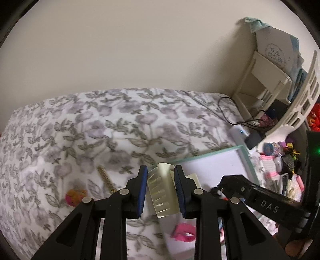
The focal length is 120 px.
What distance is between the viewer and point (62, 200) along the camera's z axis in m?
0.20

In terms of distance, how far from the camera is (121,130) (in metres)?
0.33

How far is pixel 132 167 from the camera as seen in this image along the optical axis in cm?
27.7

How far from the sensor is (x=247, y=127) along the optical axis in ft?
1.34

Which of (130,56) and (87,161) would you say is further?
(130,56)

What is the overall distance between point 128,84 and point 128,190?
1.477 ft

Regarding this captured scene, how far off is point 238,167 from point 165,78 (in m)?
0.41

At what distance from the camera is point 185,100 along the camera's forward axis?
0.43 m

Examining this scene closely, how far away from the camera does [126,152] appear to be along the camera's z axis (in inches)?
11.58

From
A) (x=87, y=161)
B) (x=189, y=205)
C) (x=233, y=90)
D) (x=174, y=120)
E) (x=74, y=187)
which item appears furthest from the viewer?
(x=233, y=90)

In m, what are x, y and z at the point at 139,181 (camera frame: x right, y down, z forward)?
(-0.016, 0.034, 0.090)

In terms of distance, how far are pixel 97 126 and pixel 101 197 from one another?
0.20 m

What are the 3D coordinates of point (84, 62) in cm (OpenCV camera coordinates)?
(-27.8, -28.1, 32.9)

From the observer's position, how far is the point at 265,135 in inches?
10.56

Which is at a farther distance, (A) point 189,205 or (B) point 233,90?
(B) point 233,90

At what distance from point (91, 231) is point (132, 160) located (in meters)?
0.24
